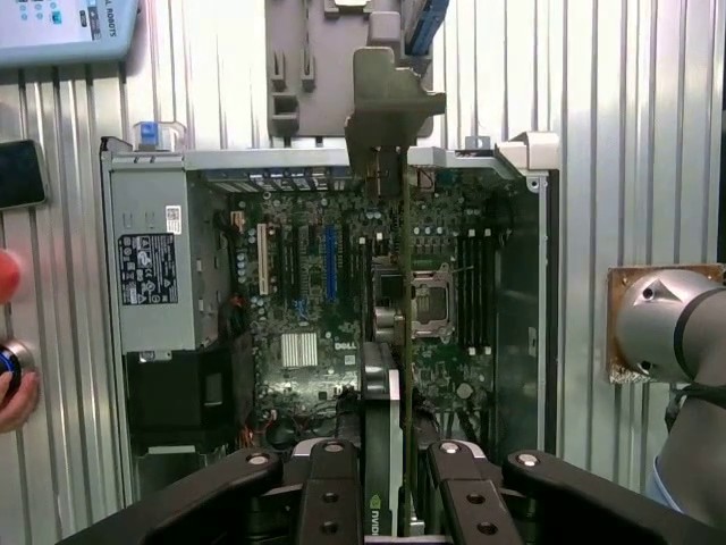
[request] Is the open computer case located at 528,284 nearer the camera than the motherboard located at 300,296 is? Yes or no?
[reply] Yes.
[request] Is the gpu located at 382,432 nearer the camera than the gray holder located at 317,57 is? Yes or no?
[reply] Yes.
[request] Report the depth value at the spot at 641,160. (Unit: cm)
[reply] 59.4cm.
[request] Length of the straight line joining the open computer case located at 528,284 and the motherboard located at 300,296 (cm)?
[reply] 26.7cm.
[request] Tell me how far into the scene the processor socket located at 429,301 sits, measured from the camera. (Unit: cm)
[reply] 56.4cm.
